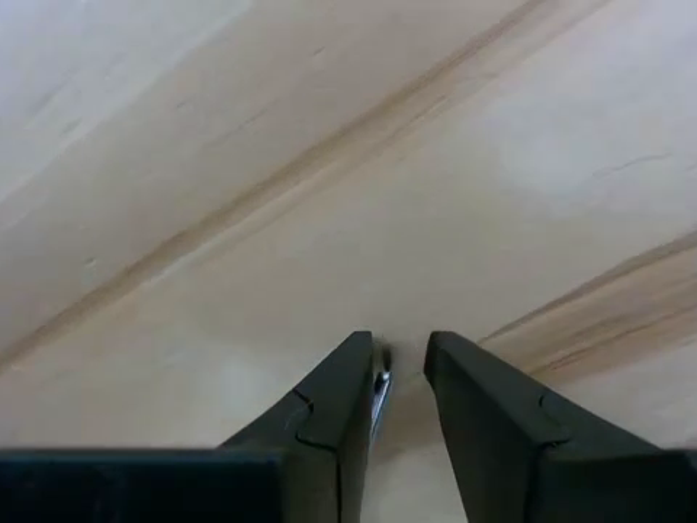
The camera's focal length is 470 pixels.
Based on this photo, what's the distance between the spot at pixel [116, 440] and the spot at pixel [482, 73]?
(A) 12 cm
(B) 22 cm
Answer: A
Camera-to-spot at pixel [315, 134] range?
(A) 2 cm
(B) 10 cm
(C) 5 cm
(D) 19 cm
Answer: B
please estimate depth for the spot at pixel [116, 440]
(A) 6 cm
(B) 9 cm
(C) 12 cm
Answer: C
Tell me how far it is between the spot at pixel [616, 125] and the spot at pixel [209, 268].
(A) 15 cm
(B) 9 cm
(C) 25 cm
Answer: B
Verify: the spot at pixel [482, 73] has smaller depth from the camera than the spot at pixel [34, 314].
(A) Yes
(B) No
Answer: A
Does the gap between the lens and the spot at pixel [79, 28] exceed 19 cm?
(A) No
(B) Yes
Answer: A
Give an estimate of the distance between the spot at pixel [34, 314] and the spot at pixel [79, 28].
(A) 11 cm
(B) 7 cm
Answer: B
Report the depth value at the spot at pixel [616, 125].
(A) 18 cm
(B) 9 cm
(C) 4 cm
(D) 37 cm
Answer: B
